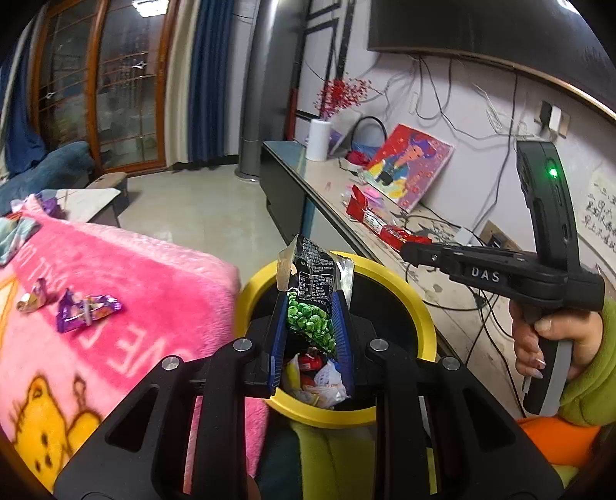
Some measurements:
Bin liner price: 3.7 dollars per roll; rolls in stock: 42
Depth of the yellow-rimmed trash bin located at (424, 319) from the viewer?
About 29.9 cm from the camera.
The spot located at (318, 139) — depth?
About 100.7 cm from the camera.
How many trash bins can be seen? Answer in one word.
One
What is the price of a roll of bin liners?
3.7 dollars per roll
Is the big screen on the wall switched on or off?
It looks switched off.
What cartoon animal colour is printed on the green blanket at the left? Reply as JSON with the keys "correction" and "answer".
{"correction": "The blanket is pink, not green.", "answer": "yellow"}
